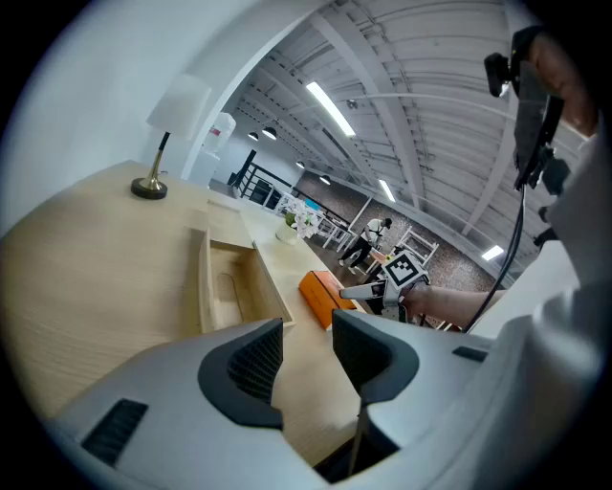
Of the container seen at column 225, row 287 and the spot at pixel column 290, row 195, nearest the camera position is the container seen at column 225, row 287.
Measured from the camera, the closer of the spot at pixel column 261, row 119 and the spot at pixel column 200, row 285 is the spot at pixel column 200, row 285.
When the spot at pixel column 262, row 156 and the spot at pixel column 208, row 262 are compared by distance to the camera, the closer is the spot at pixel column 208, row 262.
